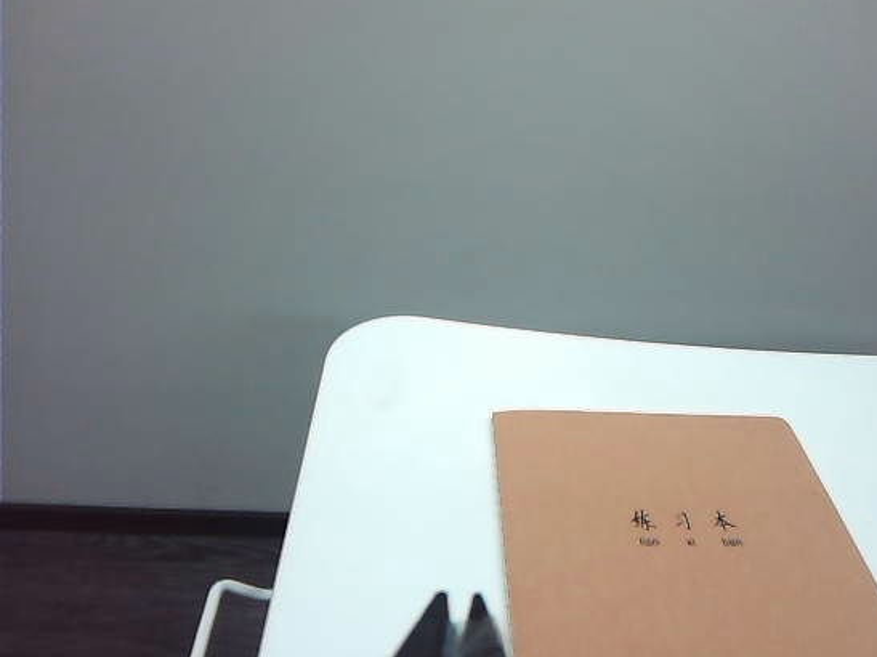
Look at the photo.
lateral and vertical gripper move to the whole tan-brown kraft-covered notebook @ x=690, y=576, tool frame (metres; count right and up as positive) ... (+0.085, -0.190)
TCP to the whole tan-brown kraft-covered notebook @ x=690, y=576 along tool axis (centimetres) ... 18.2
